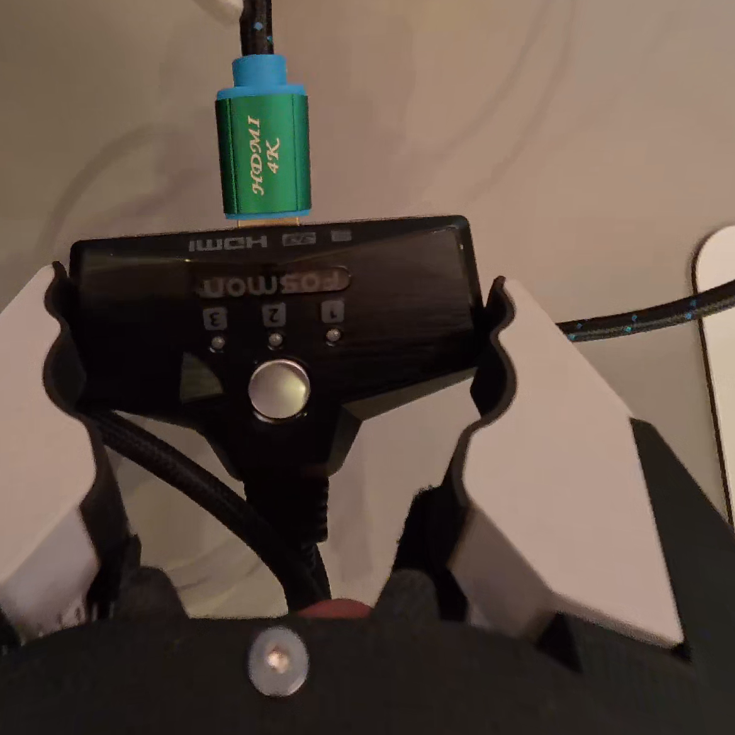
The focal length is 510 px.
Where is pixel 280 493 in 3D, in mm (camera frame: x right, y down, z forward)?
(-23, 30, 126)

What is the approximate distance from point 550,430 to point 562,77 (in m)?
0.277

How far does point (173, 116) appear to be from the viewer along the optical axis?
0.235 metres

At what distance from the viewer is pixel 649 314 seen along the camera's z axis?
15.9 cm

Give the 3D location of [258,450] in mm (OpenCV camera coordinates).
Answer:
(-26, 19, 118)

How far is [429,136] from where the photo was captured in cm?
26.9

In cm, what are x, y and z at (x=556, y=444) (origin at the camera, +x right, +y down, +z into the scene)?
(2.8, 1.1, 8.7)

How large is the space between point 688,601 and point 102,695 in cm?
6.5

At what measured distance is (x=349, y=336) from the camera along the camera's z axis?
0.115 meters

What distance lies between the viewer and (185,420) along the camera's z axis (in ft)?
0.370

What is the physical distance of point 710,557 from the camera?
0.248 feet

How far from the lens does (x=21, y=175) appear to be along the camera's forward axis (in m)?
0.214

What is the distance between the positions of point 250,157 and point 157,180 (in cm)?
15.9

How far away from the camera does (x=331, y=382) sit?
0.383 feet

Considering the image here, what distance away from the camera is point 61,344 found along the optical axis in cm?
8.9
